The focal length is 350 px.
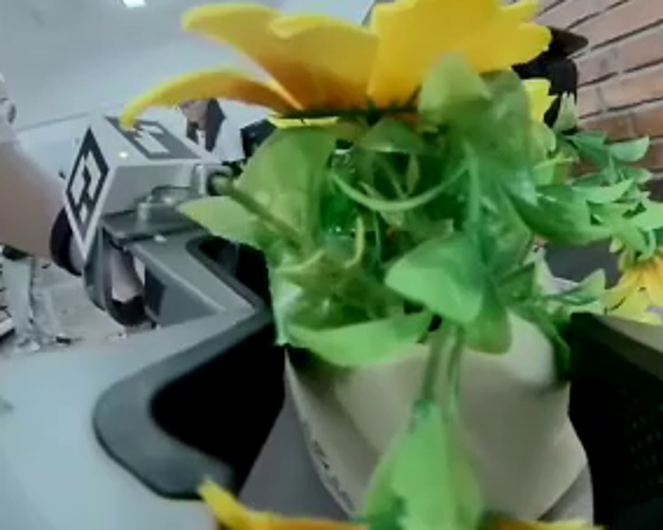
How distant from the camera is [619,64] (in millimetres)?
378

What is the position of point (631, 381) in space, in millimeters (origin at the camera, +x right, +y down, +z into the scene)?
(70, 35, 71)

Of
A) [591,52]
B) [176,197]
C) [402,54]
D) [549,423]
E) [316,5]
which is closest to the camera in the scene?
[402,54]

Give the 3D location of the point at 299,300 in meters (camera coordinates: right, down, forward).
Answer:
(-0.009, 0.010, 0.109)

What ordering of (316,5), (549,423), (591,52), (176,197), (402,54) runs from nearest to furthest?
1. (402,54)
2. (549,423)
3. (176,197)
4. (591,52)
5. (316,5)

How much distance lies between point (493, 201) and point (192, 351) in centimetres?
8.6

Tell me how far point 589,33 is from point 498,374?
2.108 feet

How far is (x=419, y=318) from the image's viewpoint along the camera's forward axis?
0.09m

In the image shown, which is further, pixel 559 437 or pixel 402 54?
pixel 559 437

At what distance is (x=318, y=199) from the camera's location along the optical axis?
100mm

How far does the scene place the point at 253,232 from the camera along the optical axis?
0.11 meters

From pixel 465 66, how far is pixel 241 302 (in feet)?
0.39

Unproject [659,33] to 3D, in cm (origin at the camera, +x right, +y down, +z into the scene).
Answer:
(46.5, -30.4, 28.8)

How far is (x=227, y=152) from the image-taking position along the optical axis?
1.74 metres

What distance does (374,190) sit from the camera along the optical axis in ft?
0.31

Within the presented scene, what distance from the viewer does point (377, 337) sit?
0.10 meters

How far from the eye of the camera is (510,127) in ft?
0.26

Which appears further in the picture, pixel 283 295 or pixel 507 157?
pixel 283 295

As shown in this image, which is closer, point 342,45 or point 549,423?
point 342,45

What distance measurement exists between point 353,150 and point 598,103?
0.63 m

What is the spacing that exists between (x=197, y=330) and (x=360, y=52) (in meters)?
0.09

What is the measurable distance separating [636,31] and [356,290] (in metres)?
0.60

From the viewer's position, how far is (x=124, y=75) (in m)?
3.23
